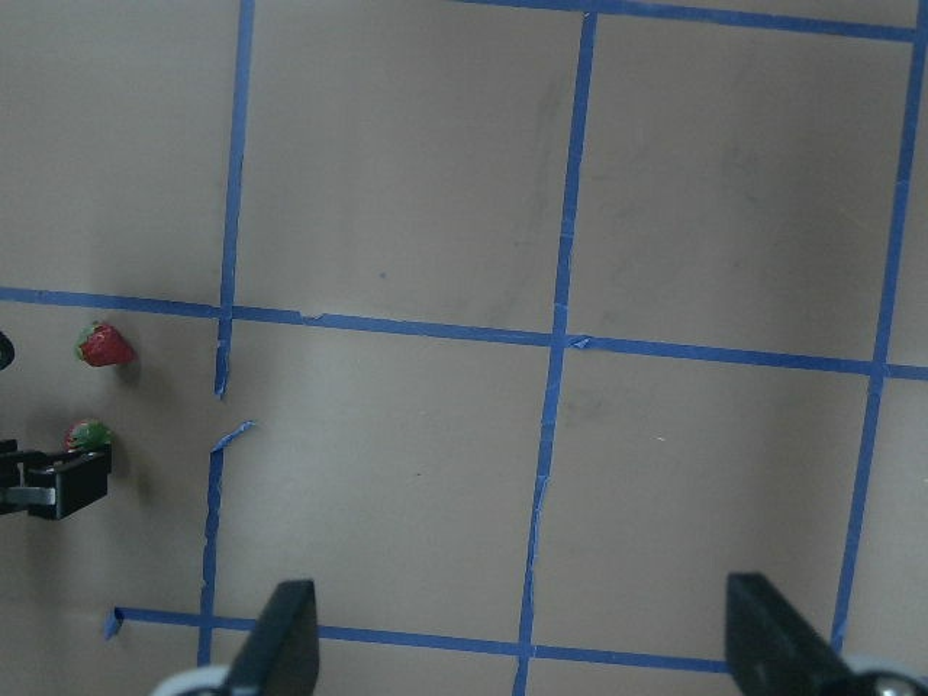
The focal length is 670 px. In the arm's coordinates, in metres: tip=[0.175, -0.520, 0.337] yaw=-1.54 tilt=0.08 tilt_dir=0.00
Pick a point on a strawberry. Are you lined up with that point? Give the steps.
Strawberry: at (102, 347)
Going straight down, the gripper lands at: (487, 419)
Offset right in the picture: about -0.267 m
Offset up in the picture: about 0.061 m
Picture right, in the arm's axes = (cos(yaw), sin(yaw)) = (cos(-1.54), sin(-1.54)) = (0.031, -1.000)
Picture up, in the arm's axes = (-sin(yaw), cos(yaw)) = (1.000, 0.031)
Move = offset right * picture right + offset up * picture up = -0.267 * (0.031, -1.000) + 0.061 * (1.000, 0.031) = (0.053, 0.269) m
New position = tip + move = (0.175, -0.520) + (0.053, 0.269) = (0.228, -0.251) m
Length of the move = sqrt(0.053^2 + 0.269^2) = 0.274 m
Lined up (within 0.02 m)? 0.274 >= 0.02, so no
